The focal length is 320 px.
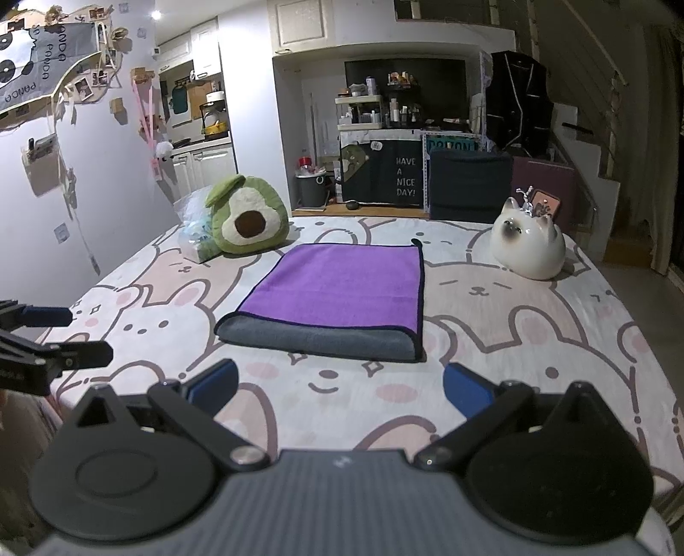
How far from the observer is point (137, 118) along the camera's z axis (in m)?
0.972

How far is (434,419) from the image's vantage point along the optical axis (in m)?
0.319

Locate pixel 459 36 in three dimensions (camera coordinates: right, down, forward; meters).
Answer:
(0.754, -1.620, 1.438)

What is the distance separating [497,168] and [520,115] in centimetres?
86.4

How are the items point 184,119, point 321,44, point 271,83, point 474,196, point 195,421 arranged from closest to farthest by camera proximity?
1. point 195,421
2. point 474,196
3. point 321,44
4. point 271,83
5. point 184,119

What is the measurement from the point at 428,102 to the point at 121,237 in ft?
7.438

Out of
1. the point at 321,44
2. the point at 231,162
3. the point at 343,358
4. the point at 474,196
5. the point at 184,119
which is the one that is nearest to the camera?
the point at 343,358

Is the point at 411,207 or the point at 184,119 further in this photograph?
the point at 184,119

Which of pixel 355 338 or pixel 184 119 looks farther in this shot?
pixel 184 119

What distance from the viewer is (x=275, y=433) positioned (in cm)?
32.1

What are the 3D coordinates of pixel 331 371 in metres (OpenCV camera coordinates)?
(-0.013, 0.103, 0.395)

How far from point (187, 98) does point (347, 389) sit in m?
3.384

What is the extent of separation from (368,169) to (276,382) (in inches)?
84.31

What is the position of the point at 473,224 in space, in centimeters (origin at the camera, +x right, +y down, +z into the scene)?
(33.7, -16.8, 75.4)

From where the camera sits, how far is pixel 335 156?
8.443 ft

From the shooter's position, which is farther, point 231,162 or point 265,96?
point 231,162

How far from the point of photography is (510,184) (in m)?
1.216

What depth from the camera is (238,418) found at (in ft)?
1.109

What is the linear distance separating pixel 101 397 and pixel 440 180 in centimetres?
139.4

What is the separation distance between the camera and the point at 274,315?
0.493m

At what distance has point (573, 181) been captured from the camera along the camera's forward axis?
158.4cm

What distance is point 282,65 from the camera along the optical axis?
195.9cm

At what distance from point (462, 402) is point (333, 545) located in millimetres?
93
